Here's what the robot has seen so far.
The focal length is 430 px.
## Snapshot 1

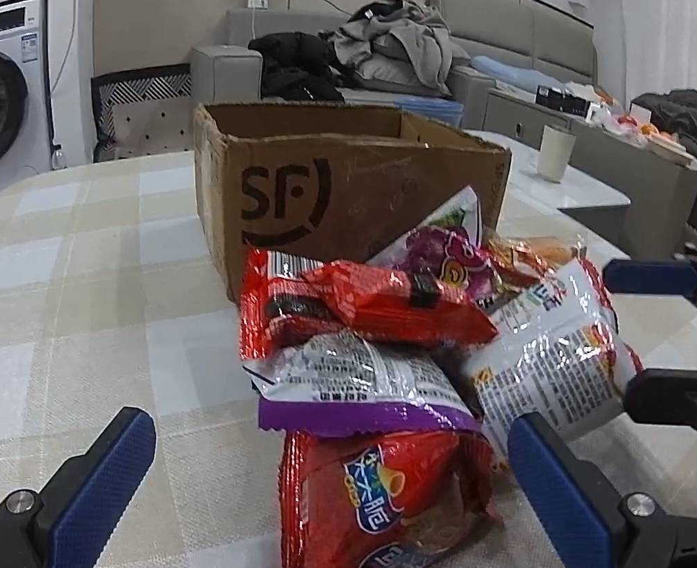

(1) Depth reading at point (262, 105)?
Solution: About 41.3 cm from the camera.
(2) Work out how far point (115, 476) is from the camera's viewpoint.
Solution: That's 8.0 cm.
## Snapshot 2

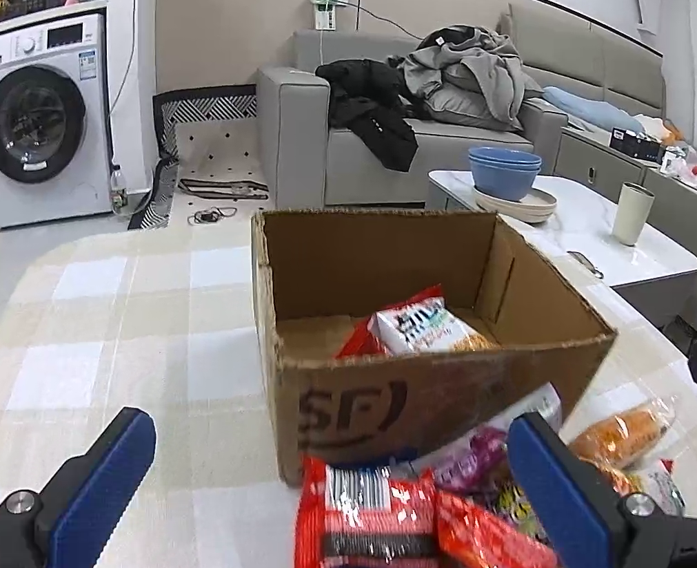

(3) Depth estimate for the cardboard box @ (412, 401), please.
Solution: Somewhere near 24.5 cm.
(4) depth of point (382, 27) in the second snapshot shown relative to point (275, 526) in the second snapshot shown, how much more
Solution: That's about 211.7 cm.
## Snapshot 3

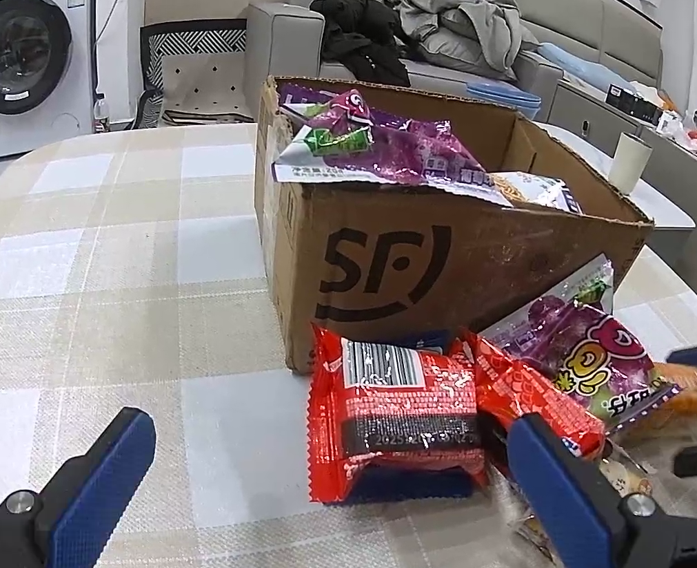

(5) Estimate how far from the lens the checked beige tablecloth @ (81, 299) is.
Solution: 27.8 cm.
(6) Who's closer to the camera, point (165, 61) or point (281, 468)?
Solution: Point (281, 468) is the nearer one.
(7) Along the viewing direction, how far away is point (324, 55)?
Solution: Around 171.2 cm.
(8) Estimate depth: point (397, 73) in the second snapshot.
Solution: Estimated at 195.2 cm.
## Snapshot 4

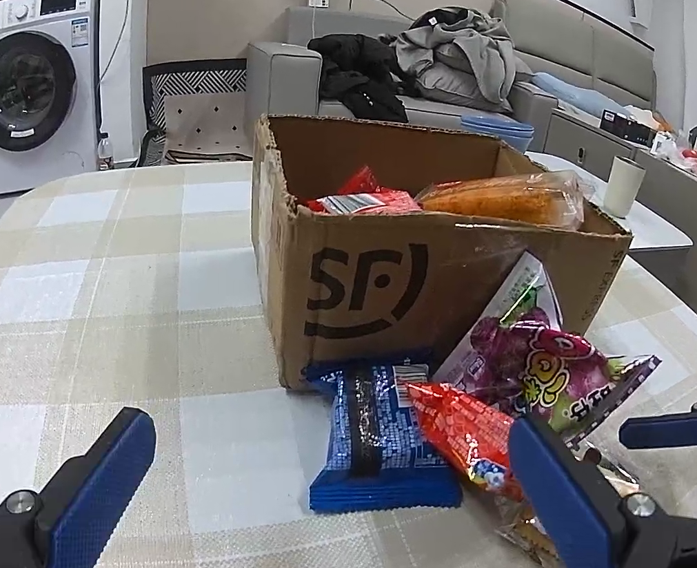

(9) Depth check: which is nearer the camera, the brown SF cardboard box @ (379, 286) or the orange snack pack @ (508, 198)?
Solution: Going with the brown SF cardboard box.
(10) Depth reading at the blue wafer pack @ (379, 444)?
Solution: It's 21.5 cm away.
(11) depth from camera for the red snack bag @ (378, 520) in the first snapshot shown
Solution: 14.2 cm from the camera.
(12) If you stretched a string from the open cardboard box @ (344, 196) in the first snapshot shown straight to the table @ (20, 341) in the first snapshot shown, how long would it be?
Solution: About 28.0 cm, straight-line.
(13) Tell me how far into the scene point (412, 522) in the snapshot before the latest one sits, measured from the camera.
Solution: Roughly 19.6 cm.
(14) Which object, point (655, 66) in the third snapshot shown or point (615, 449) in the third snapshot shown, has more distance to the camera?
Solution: Looks like point (655, 66) in the third snapshot shown.
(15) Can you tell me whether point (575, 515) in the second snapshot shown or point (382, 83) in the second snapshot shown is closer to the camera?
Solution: Pretty sure it's point (575, 515) in the second snapshot shown.
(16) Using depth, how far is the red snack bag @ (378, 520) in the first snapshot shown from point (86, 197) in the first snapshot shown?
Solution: My estimate is 54.8 cm.
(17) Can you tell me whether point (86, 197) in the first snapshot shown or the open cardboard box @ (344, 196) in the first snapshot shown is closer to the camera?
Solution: It looks like the open cardboard box @ (344, 196) in the first snapshot shown is nearer.
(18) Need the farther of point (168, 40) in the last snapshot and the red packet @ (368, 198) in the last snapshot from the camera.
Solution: Point (168, 40) in the last snapshot is the farther one.
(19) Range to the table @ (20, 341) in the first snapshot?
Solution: I'd say 26.1 cm.
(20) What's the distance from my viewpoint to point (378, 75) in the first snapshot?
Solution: Point (378, 75) in the first snapshot sits about 222.1 cm away.
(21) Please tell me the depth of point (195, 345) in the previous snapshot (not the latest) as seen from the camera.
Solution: Roughly 26.7 cm from the viewpoint.
